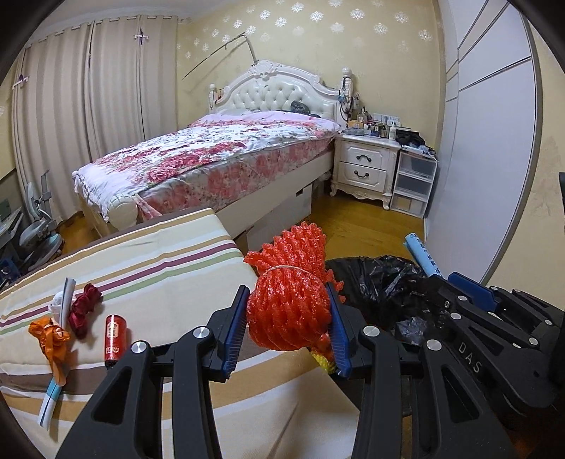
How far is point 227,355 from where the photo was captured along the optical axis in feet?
0.225

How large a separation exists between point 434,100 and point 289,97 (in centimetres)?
144.7

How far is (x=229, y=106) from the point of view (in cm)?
230.4

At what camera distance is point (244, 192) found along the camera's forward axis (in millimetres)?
926

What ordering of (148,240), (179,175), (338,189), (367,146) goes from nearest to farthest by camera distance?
1. (148,240)
2. (179,175)
3. (367,146)
4. (338,189)

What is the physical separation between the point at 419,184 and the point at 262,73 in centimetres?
196.9

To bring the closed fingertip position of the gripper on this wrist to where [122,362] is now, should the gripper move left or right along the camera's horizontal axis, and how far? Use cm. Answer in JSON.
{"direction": "left", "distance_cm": 5.6}

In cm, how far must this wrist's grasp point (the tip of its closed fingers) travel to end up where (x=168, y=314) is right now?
13.2

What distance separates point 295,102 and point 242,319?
7.361 feet

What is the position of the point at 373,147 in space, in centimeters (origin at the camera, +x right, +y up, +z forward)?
(67.8, 69.6, 148.0)

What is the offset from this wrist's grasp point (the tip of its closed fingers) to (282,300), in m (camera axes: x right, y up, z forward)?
(-0.001, 0.006, -0.034)

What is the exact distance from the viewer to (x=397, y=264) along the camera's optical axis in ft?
1.082

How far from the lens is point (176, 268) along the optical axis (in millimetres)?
235

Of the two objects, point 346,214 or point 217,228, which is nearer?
point 217,228

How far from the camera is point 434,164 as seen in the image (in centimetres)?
131.2

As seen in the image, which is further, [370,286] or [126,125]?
[126,125]

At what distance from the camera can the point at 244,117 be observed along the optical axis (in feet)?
6.257

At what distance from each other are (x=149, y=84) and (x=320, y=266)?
10.921 feet

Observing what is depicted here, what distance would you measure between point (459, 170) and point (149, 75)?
11.257ft

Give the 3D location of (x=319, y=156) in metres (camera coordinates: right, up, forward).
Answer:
(0.241, 0.577, 1.472)

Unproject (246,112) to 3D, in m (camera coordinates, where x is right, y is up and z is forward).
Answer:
(-0.422, 1.360, 2.050)

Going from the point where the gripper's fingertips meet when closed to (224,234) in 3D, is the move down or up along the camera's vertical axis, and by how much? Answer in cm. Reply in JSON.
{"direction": "up", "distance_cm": 3.8}

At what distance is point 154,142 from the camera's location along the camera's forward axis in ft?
4.386

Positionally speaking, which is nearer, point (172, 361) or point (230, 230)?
point (172, 361)

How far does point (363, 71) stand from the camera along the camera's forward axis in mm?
1496

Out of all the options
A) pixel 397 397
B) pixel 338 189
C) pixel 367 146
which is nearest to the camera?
pixel 397 397

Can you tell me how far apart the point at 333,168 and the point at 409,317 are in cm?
160.7
